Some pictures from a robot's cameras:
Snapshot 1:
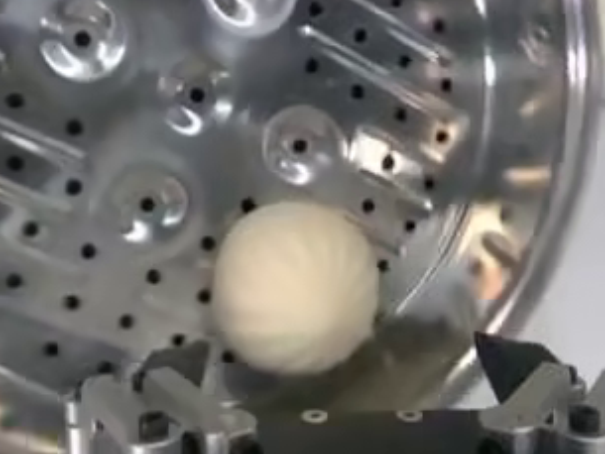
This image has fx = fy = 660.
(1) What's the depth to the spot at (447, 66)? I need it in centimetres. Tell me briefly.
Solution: About 30.8 cm from the camera.
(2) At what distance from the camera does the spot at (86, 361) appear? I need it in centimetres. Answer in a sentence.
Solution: The camera is 29.0 cm from the spot at (86, 361).
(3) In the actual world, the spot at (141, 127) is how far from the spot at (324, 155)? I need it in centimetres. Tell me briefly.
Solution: Around 8.2 cm, point to point.
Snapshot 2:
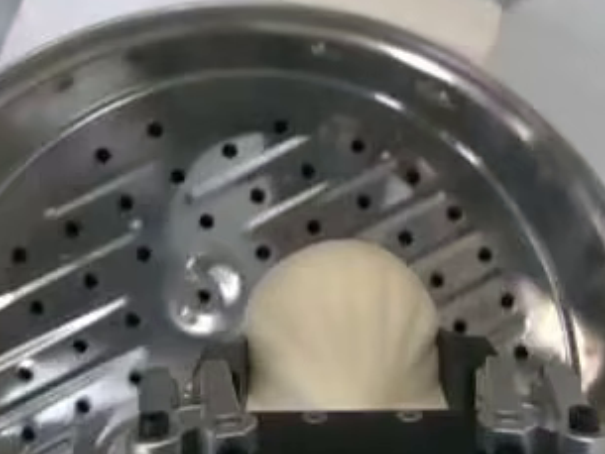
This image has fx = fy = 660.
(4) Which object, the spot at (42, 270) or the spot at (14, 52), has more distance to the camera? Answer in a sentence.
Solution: The spot at (14, 52) is the farther one.
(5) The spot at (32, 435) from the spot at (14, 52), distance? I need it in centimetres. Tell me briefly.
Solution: ~26.7 cm
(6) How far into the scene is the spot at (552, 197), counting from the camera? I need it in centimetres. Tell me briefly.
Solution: 23.9 cm.
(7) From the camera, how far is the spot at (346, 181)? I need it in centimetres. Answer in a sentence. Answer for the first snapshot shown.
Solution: The depth is 30.4 cm.
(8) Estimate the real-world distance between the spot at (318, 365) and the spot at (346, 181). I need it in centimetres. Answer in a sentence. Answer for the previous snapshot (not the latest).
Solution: That's roughly 8.5 cm.
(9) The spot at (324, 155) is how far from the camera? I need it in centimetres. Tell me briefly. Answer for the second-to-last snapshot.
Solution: Maybe 30.0 cm.
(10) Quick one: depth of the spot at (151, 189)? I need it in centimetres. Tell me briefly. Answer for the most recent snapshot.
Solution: Somewhere near 28.2 cm.
